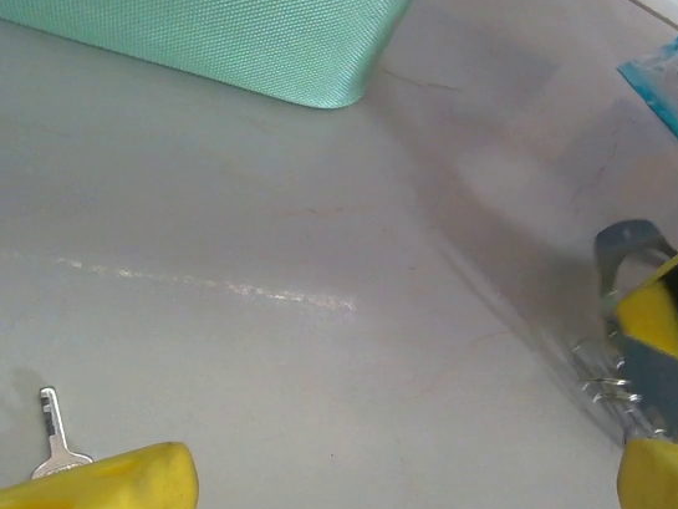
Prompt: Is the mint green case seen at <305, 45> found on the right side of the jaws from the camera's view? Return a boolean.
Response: false

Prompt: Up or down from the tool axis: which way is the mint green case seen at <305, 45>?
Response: The gripper should go up.

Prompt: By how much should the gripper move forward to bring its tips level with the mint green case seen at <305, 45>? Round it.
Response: About 0.16 metres along the axis.

